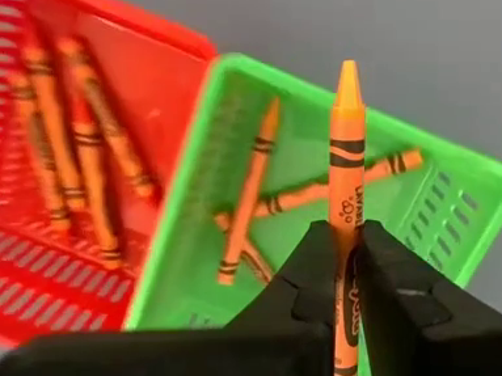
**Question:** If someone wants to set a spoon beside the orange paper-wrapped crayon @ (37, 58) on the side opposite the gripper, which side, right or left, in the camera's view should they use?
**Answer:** Left.

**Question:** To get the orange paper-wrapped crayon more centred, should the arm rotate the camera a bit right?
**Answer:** No.

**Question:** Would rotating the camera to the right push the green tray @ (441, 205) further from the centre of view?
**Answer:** No.

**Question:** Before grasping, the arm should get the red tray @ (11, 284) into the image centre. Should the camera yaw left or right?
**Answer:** Left.

